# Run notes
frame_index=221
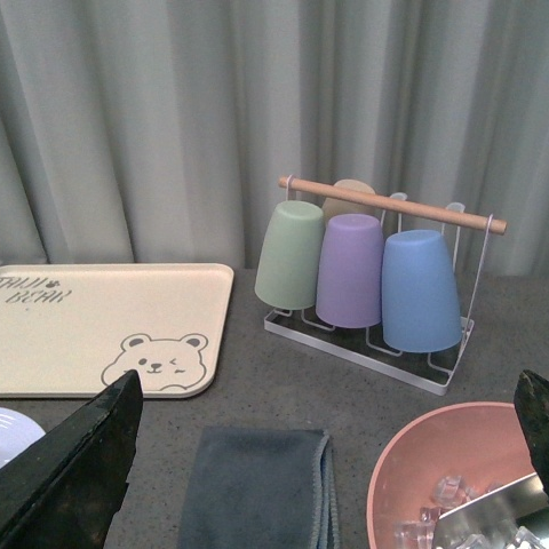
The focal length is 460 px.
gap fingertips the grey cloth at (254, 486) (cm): 31.3
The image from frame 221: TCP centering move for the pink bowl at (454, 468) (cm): 12.0 to the right, 22.2 down
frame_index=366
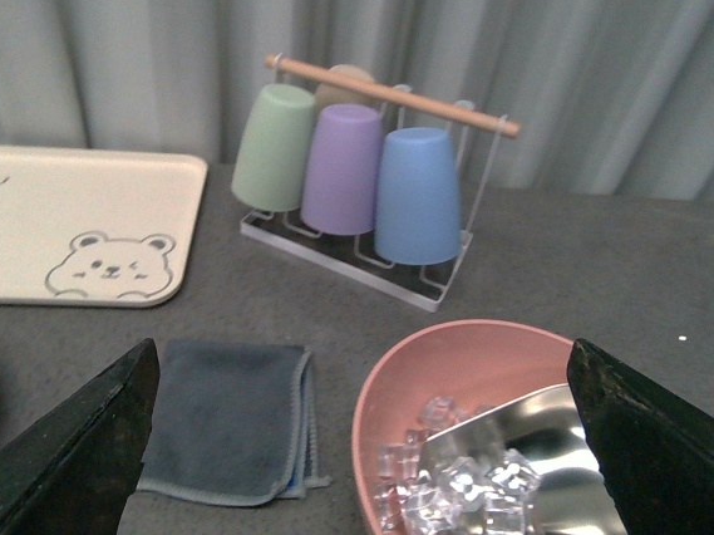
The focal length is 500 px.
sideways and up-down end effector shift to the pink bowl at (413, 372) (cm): 5.7 to the right, 16.9 down
